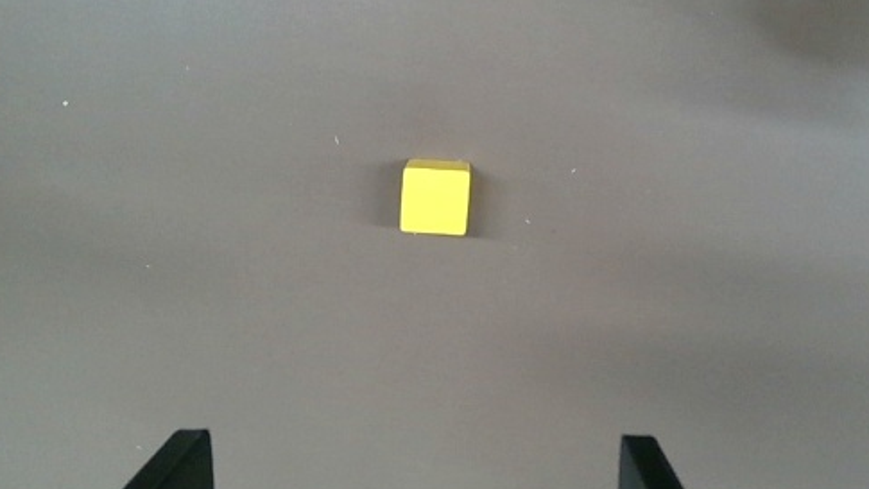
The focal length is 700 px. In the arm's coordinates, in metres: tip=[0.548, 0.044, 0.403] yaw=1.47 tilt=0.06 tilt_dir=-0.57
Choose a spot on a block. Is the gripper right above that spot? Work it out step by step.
Block: pixel (434, 199)
Going straight down, the gripper lands at: (461, 201)
Offset right in the picture ≈ -0.019 m
Offset up in the picture ≈ 0.001 m
Picture right, in the arm's axes = (cos(yaw), sin(yaw)) = (cos(1.47), sin(1.47)) = (0.101, 0.995)
Picture up, in the arm's axes = (-sin(yaw), cos(yaw)) = (-0.995, 0.101)
Move = offset right × picture right + offset up × picture up = -0.019 × (0.101, 0.995) + 0.001 × (-0.995, 0.101) = (-0.003, -0.019) m
Goal = tip + move = (0.548, 0.044) + (-0.003, -0.019) = (0.545, 0.025) m
Distance to move = √((-0.003)² + (-0.019)²) = 0.019 m
Lined up (within 0.02 m)? 0.019 < 0.02, so yes
